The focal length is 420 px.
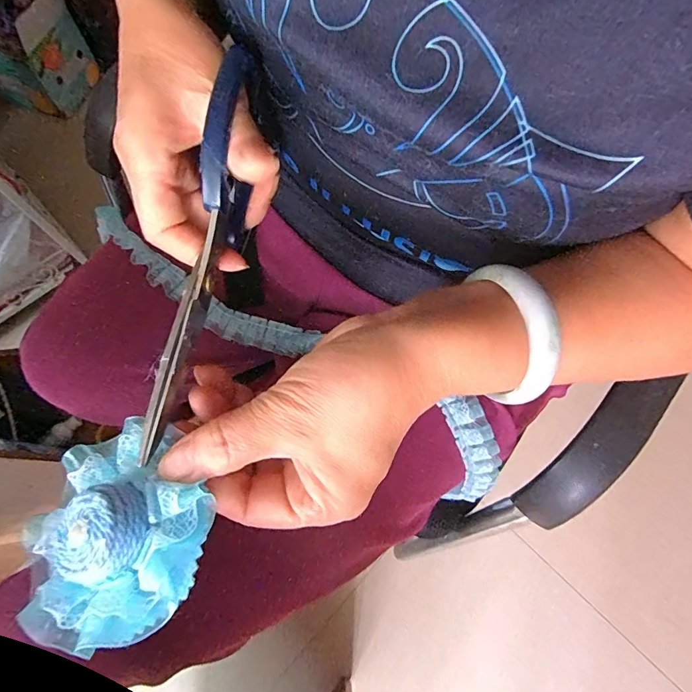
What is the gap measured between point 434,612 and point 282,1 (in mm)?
861

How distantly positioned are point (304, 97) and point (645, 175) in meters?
0.159

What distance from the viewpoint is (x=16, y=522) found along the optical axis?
2.027ft

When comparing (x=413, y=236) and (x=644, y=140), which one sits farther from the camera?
(x=413, y=236)

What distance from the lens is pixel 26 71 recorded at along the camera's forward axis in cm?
105.0

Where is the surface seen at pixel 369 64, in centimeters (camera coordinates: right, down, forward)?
(1.0, -12.0, 17.4)

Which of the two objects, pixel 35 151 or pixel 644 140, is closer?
pixel 644 140

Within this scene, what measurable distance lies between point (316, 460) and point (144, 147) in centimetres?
15.5

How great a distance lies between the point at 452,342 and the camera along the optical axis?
172 millimetres

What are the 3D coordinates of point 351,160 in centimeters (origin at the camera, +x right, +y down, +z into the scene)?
(0.3, -10.7, 23.8)

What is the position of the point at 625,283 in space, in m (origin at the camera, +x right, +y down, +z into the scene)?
(0.134, -0.030, 0.197)

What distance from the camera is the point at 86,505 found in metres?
0.153

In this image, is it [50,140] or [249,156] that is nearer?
[249,156]

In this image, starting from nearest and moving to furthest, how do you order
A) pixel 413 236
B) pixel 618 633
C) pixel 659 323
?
1. pixel 659 323
2. pixel 413 236
3. pixel 618 633

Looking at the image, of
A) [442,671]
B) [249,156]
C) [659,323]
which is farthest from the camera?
[442,671]

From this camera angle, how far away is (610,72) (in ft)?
0.450

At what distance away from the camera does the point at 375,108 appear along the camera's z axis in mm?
178

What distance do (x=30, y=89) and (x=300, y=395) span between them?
4.534ft

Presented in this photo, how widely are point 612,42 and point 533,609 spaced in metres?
0.892

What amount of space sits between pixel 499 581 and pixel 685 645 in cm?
57.0

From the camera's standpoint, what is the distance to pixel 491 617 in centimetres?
74.9

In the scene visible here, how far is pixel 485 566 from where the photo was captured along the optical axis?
0.777 m

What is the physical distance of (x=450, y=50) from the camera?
16.3 centimetres
